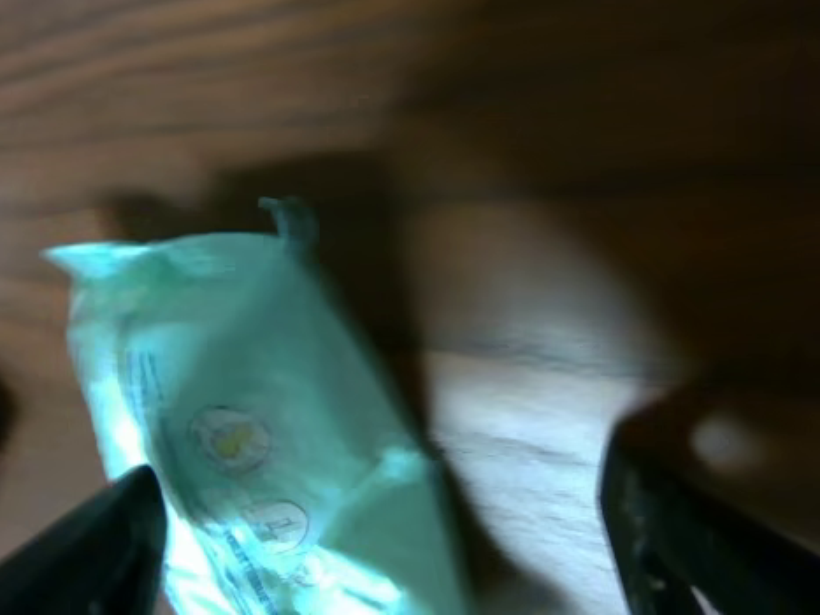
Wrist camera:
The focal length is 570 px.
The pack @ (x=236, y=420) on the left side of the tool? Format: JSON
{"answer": true}
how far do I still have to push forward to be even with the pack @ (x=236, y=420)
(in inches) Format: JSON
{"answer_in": 0.4}
